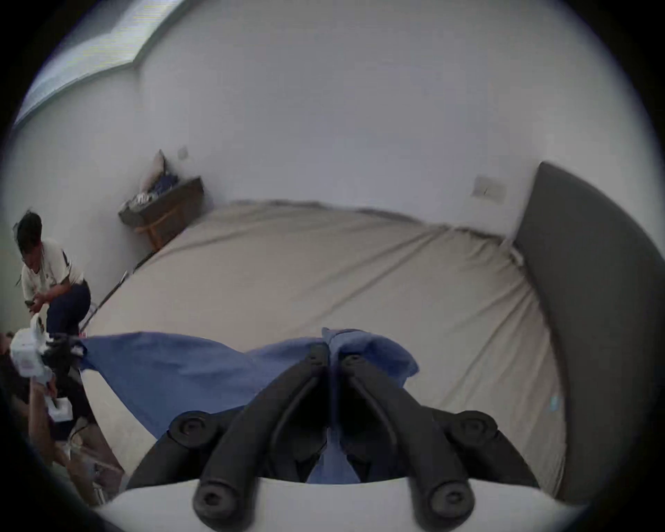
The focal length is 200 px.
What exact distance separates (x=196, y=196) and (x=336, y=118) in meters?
1.33

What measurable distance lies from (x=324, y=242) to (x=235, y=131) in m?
0.99

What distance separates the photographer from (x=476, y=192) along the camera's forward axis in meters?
0.79

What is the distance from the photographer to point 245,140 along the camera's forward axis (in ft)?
3.33

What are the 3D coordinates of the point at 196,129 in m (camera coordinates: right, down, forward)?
(-1.036, -1.047, 1.029)

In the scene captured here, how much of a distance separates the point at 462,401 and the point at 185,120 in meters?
2.20

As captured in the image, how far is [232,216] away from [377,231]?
88.8 centimetres

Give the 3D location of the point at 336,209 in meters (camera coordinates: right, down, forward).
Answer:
(0.022, -0.326, 1.102)

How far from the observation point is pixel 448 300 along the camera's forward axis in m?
0.57

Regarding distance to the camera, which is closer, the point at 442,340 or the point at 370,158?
the point at 442,340

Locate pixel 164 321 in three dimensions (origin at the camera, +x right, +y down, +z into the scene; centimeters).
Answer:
(-61.4, 20.1, 53.0)

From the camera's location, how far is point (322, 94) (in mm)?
735

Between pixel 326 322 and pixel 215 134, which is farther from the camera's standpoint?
pixel 215 134

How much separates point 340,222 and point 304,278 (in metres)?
0.41

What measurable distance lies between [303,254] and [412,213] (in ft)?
2.10

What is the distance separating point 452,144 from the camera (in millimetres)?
695

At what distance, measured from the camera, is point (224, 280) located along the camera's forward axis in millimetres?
690

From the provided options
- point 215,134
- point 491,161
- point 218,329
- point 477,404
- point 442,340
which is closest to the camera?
point 477,404

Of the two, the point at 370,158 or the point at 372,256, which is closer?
the point at 372,256

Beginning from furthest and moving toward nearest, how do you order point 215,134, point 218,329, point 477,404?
point 215,134 > point 218,329 > point 477,404

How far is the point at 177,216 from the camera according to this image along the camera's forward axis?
1314 millimetres

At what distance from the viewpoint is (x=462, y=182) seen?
78.9 cm

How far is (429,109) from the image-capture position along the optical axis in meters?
0.63
